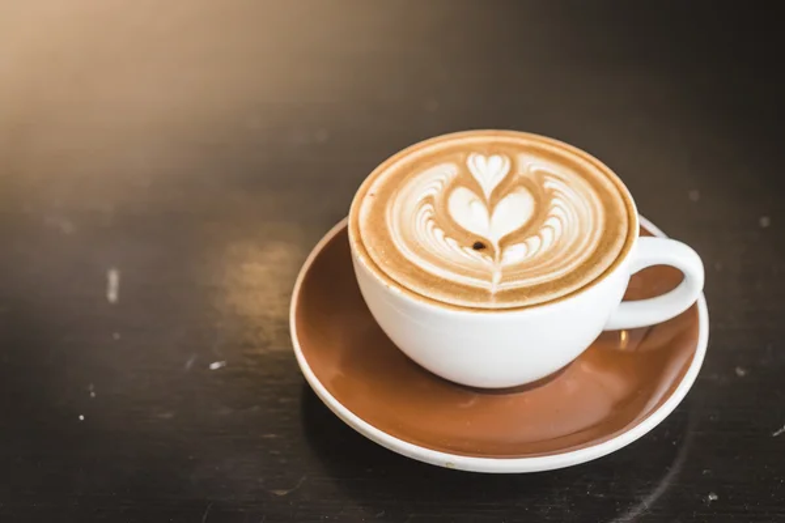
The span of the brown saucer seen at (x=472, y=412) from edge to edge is 141 millimetres.
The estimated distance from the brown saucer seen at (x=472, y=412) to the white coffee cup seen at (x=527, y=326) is 50 millimetres.
